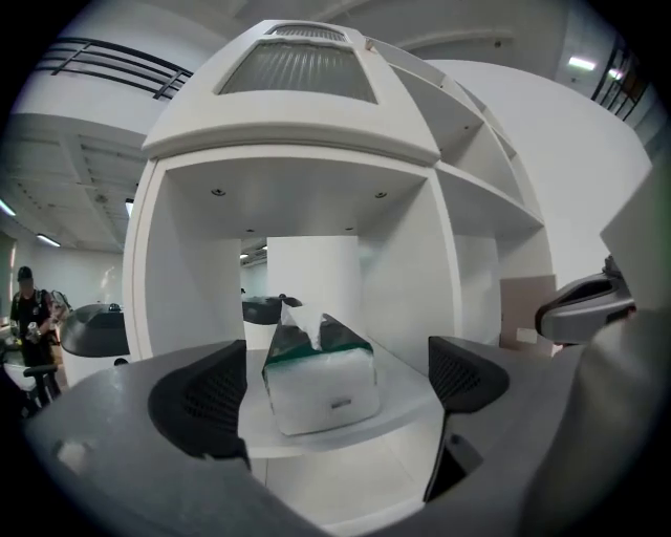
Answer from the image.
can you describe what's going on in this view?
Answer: a gripper with two black fingers is reaching toward a white cabinet with open shelves, where a pack of tissues sits in one compartment. the room around it is mostly white, with railings up high and ceiling lights. a person in dark clothes and a cap is standing off to the left.
what's the real distance point [306, 135] to point [387, 372]
(Unit: cm) Leave out the unit.
Answer: 26.5
Give me the range from the camera to the pack located at [320, 384]. (Unit: cm) Leave out the unit.
Answer: 10.1
Roughly how far is the pack located at [320, 384] from point [470, 345] in the actual scene? (Unit: cm) Leave out the unit.
Answer: 10.4
I'd like to know which is nearer the camera: point [324, 120] or point [480, 278].
Answer: point [324, 120]
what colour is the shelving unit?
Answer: white
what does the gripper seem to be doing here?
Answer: picking up or placing a tissue pack on a shelf
